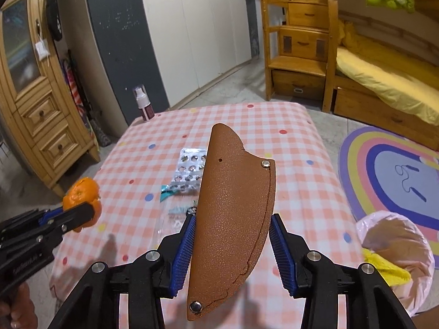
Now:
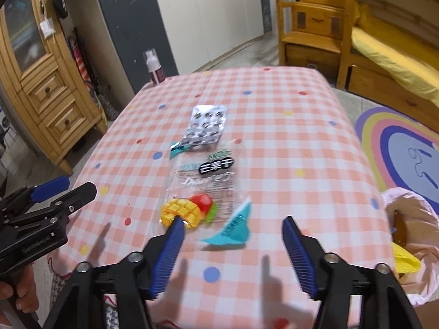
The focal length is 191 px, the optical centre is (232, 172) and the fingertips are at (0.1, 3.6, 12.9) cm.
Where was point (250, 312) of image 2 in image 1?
out of view
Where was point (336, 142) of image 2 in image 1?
[312, 182]
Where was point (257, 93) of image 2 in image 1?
[240, 134]
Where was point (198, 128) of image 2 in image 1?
[185, 171]
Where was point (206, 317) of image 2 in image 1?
out of view
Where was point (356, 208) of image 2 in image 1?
[327, 244]
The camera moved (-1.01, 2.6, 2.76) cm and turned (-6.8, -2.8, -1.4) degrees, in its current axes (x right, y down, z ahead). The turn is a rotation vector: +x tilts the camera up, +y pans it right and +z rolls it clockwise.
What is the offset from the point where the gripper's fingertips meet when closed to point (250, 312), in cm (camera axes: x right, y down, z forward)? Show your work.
In image 1: out of view, so can't triangulate
Depth by eye ≈ 12.3 cm
Right of the camera ≈ 1.4 cm
Down from the camera ≈ 11.2 cm
Offset = (right, down, depth) - fingertips = (1.4, 11.2, 12.3) - (0.1, 3.6, 12.9) = (1.3, 7.6, -0.6) cm
Between the fingers? no
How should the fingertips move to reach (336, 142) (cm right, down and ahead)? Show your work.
In image 1: (312, 182)
Lens distortion: too large to triangulate
Depth by eye ≈ 22.2 cm
Right of the camera ≈ 13.5 cm
Down from the camera ≈ -4.0 cm
Offset = (right, down, depth) - fingertips = (13.5, -4.0, 22.2) - (0.1, 3.6, 12.9) = (13.4, -7.6, 9.3) cm
Between the fingers? no
